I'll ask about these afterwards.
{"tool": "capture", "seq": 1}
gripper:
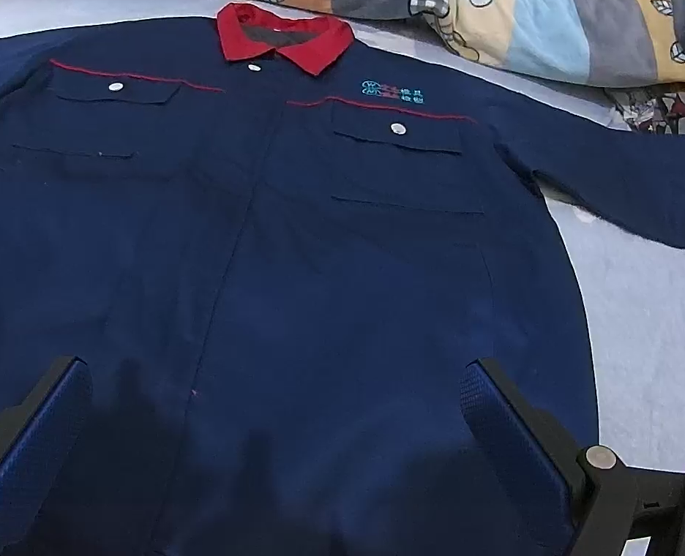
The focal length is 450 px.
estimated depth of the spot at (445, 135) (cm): 40.3
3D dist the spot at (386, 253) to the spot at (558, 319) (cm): 12.9
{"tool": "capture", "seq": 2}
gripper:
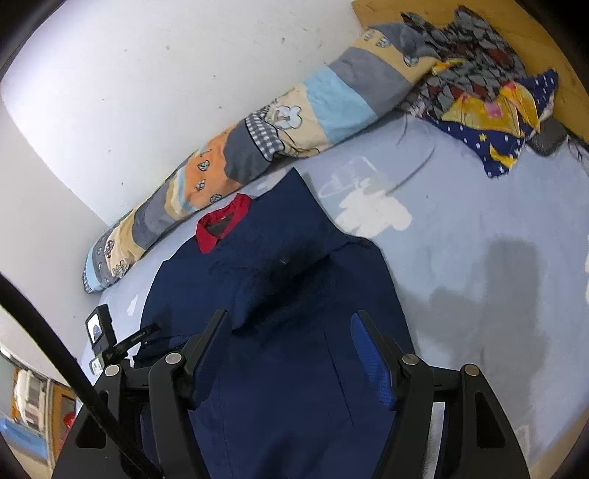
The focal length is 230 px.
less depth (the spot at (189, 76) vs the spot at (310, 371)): spot at (310, 371)
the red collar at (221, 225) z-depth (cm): 51.4
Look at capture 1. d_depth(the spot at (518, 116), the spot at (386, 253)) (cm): 17.0
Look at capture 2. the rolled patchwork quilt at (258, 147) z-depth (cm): 50.4
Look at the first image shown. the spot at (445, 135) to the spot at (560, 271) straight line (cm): 17.3
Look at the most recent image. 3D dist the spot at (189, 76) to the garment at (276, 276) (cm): 103.8
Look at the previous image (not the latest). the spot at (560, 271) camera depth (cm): 30.9
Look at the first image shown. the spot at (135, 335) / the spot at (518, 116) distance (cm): 44.9
